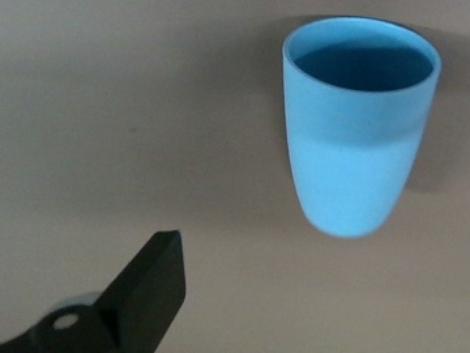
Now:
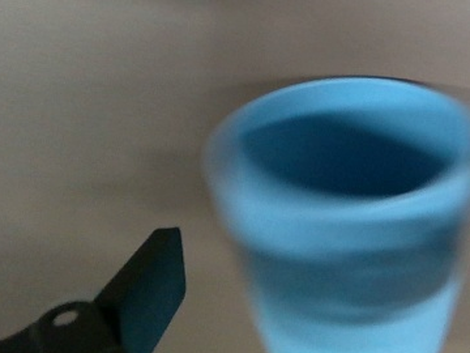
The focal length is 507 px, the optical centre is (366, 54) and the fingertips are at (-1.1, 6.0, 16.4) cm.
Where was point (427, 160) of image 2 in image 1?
[401, 81]
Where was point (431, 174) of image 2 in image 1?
[402, 87]
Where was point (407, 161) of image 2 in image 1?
[388, 81]
